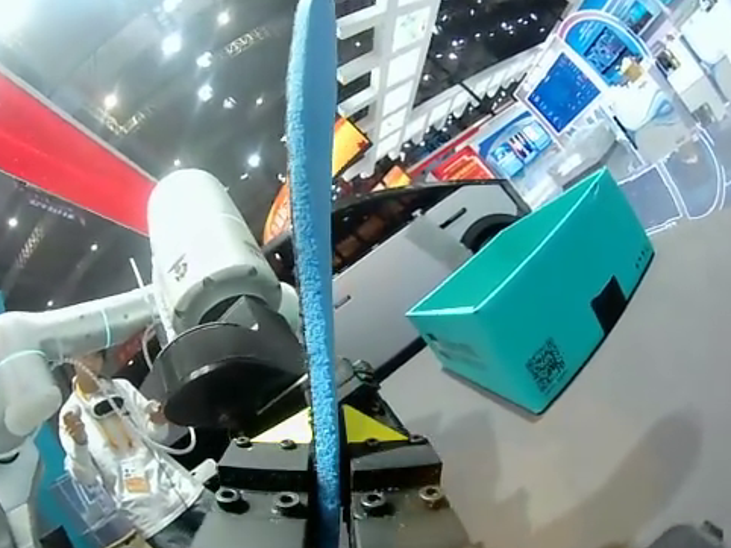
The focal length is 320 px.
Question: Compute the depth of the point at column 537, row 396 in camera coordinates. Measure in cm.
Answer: approx. 28.2 centimeters

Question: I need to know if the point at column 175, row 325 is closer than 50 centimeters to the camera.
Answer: yes

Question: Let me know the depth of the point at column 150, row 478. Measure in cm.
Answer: approx. 85.0 centimeters

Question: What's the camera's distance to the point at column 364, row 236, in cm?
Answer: approx. 273.8 centimeters

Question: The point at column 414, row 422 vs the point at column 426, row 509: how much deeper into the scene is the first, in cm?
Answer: approx. 43.1 centimeters

